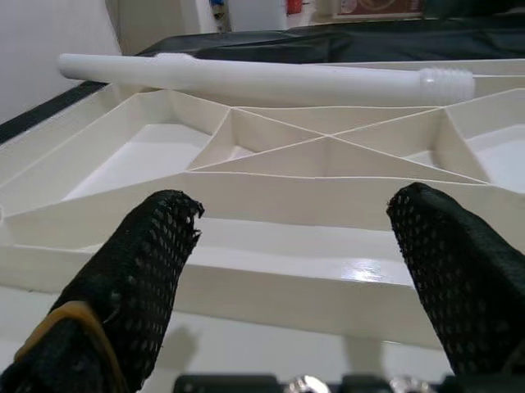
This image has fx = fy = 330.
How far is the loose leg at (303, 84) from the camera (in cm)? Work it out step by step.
Real size ≈ 40.2 cm
Edges: (60, 71), (474, 94)
Size in the image = √((474 − 60)² + (94 − 71)²) = 415 px
Depth = focal length × real size / size in the image = 330 × 40.2 / 415 = 32.0 cm
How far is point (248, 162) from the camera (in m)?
0.22
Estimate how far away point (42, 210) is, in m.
0.19
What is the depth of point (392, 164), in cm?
20.2
